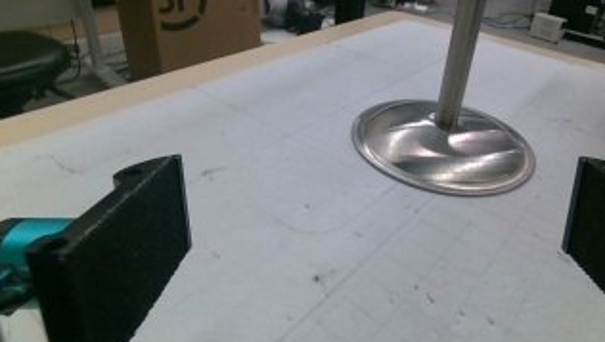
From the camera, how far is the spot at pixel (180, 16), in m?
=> Its depth is about 1.590 meters.
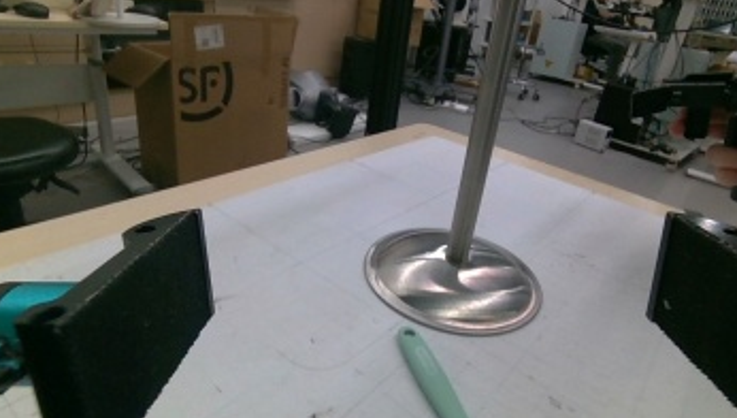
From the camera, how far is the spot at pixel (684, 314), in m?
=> Its depth is about 0.077 meters.
